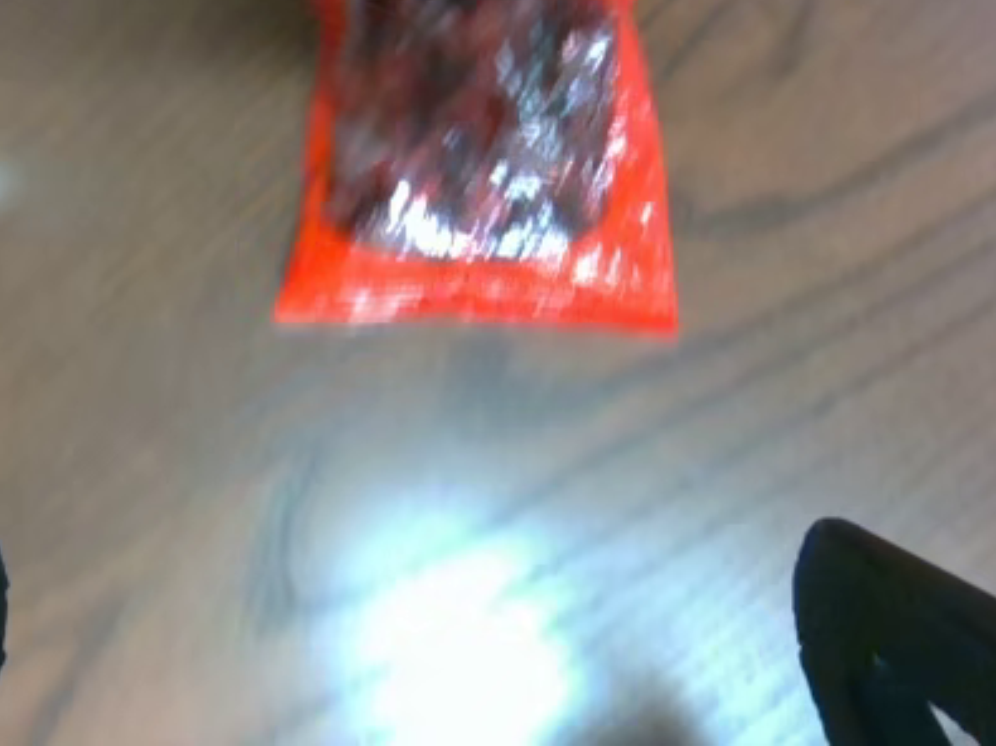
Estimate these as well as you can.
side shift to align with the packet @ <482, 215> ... 2.4 cm to the right
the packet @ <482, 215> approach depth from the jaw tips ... 13.4 cm
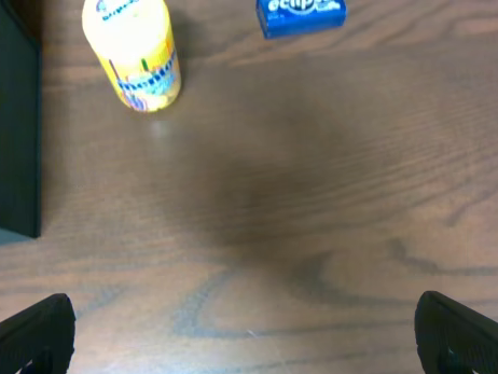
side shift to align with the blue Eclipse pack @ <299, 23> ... 5.2 cm to the right
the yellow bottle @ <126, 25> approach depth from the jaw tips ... 16.9 cm
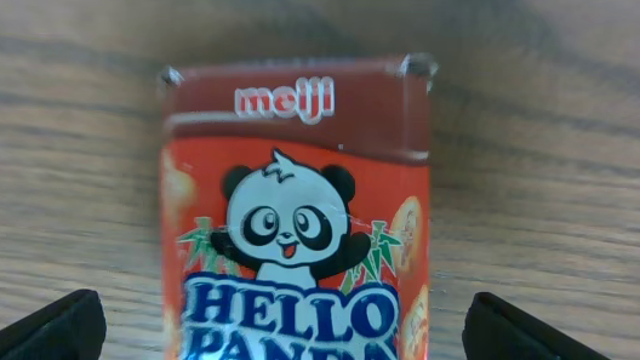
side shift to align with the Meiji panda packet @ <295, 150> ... 0.4 cm to the right
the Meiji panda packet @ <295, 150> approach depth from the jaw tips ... 1.4 cm
